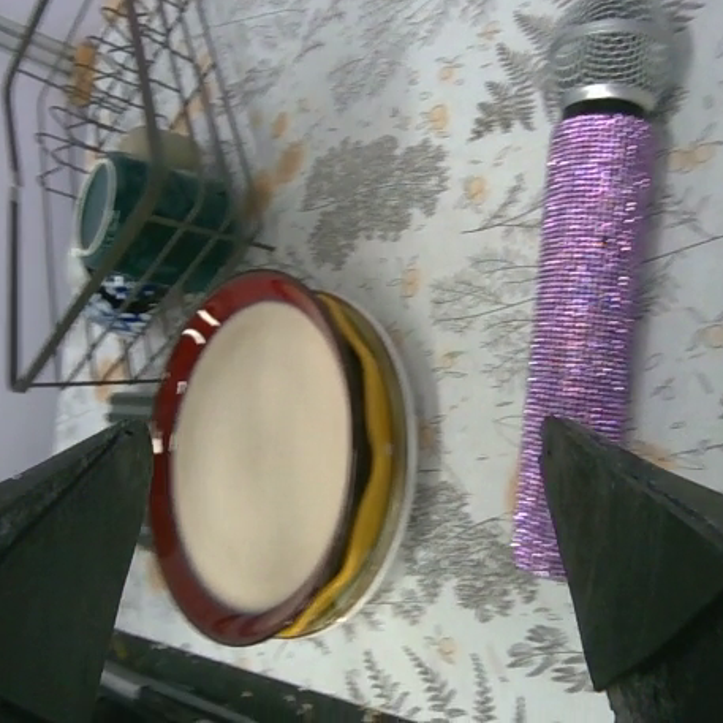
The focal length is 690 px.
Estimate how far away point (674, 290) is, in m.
0.274
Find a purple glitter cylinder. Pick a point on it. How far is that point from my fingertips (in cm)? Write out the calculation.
Where the fingertips would meet: pixel (344, 435), depth ≈ 14.9 cm
Purple glitter cylinder: pixel (605, 146), depth ≈ 26.4 cm
Forward = object depth - fingertip depth = 26.4 - 14.9 = 11.5 cm
Right of the fingertips ≈ 10.0 cm
Down from the fingertips ≈ -9.8 cm
Straight-line distance = √(forward² + right² + down²) = √(11.5² + 10.0² + (-9.8)²) = 18.1 cm
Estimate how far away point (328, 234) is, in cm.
44.9
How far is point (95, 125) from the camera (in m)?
0.818
